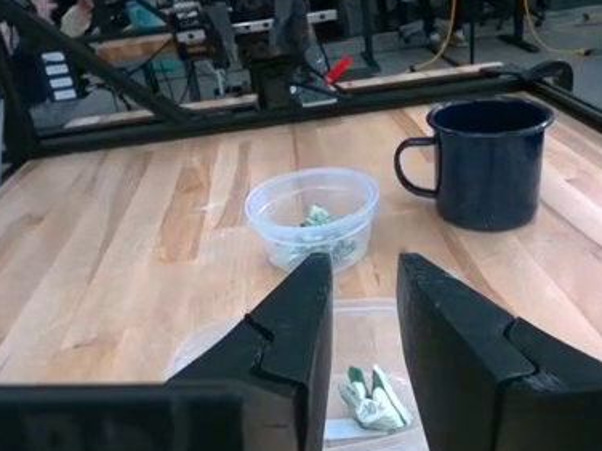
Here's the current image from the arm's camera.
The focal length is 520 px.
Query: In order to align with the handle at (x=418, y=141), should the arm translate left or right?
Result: right
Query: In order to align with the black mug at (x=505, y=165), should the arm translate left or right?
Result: right
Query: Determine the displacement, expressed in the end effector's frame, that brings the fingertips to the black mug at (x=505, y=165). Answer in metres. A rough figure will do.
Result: 0.13 to the right, 0.07 down, 0.29 forward
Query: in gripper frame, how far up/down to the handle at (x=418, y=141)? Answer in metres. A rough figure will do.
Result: 0.06 down
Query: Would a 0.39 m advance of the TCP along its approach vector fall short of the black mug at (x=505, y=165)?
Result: No.
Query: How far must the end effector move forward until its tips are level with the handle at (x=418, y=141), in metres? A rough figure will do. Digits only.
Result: 0.35
